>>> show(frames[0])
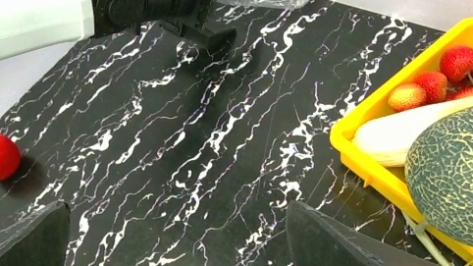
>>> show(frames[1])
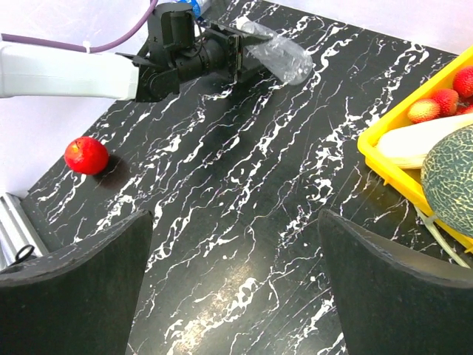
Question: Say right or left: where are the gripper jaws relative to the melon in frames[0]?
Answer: left

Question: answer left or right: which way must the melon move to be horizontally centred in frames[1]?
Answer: left

